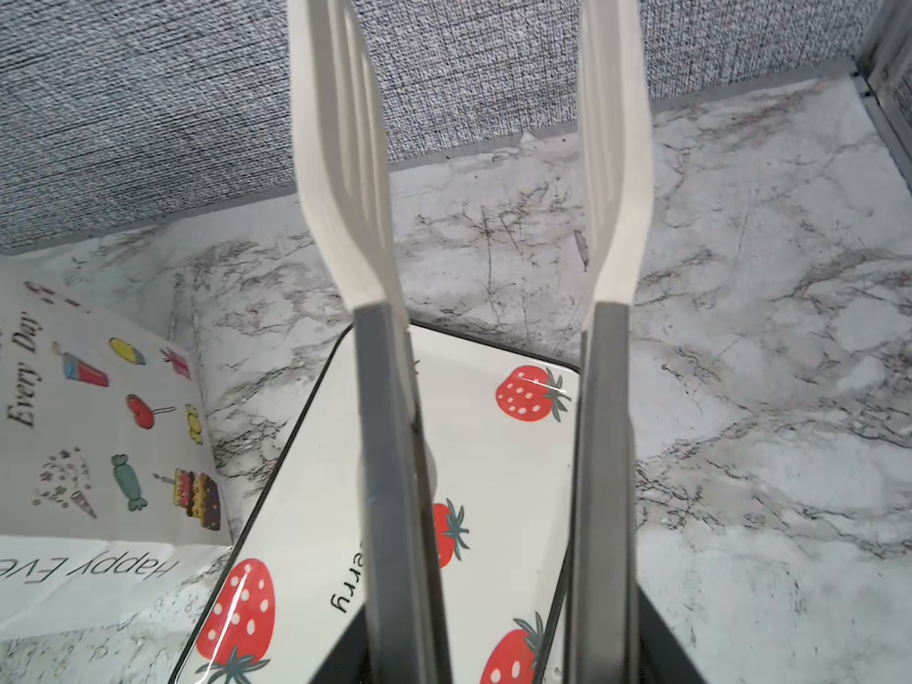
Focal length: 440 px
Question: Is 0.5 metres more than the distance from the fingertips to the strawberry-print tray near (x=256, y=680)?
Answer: Yep

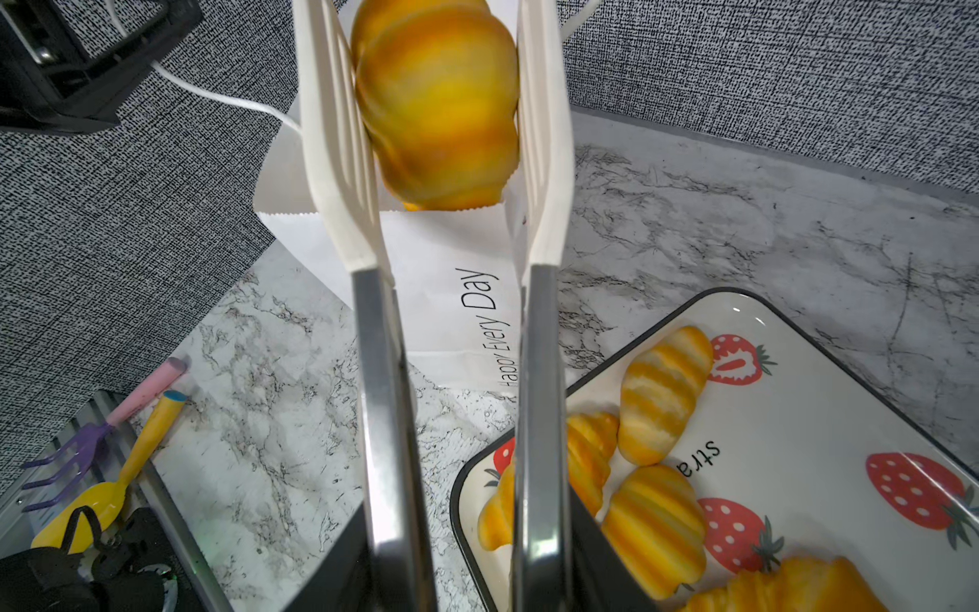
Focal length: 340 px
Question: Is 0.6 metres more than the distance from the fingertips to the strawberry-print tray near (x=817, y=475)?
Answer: Yep

